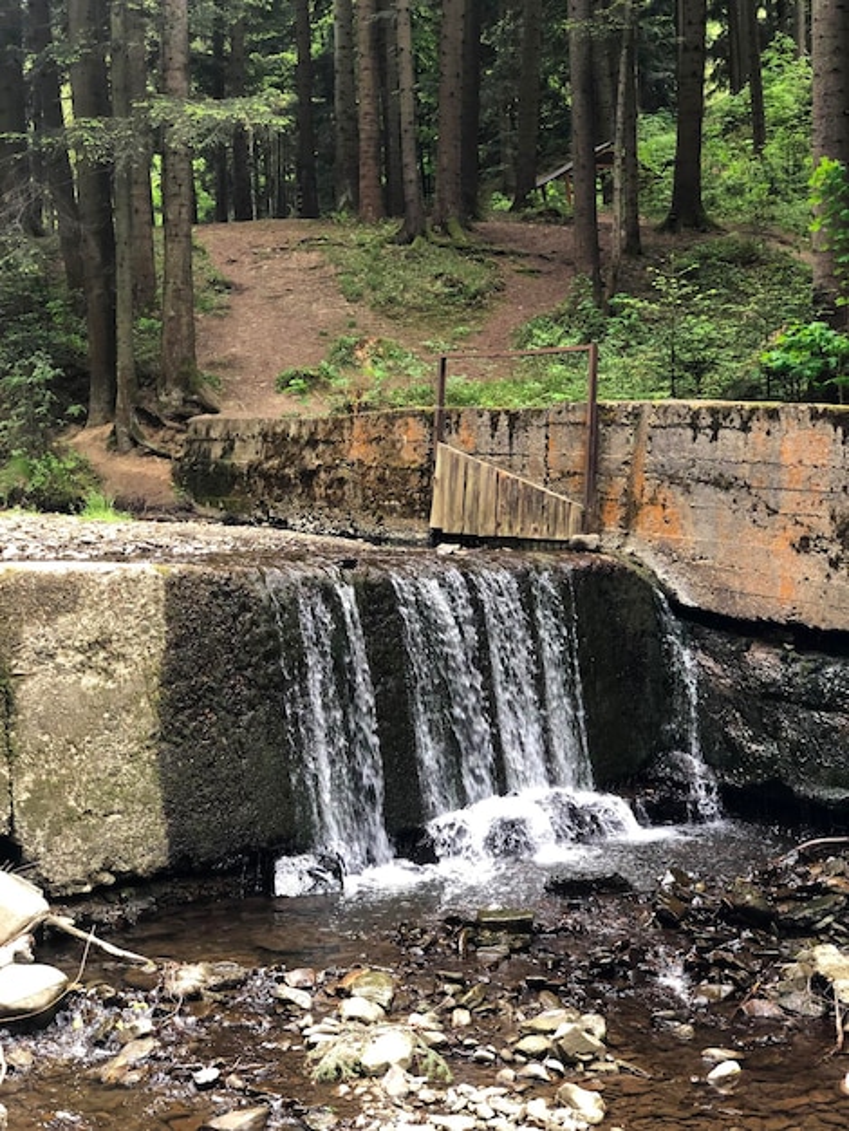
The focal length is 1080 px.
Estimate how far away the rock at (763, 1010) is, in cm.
528.1
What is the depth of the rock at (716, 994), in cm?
548.2
